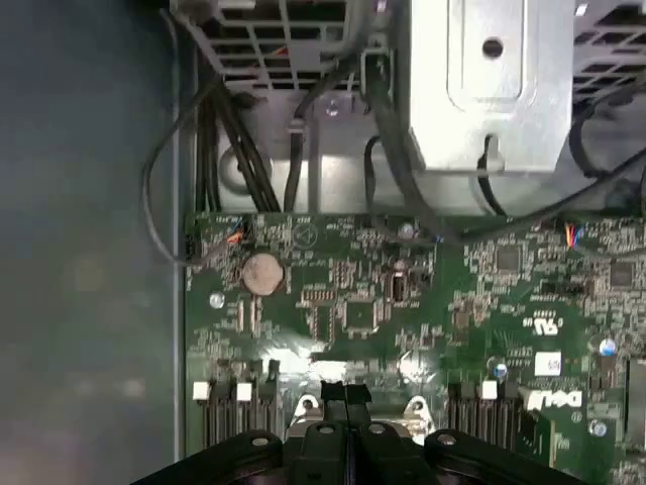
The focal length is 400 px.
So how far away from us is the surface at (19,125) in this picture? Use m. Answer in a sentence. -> Measured from the camera, the surface at (19,125) is 0.097 metres away.
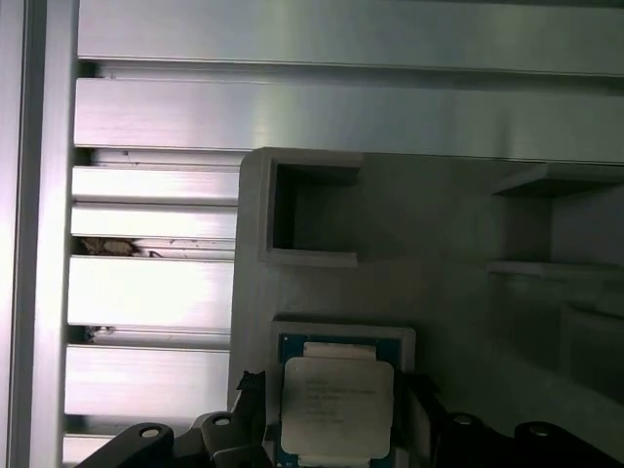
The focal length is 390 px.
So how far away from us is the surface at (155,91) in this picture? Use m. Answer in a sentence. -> Measured from the camera, the surface at (155,91) is 0.170 metres away.
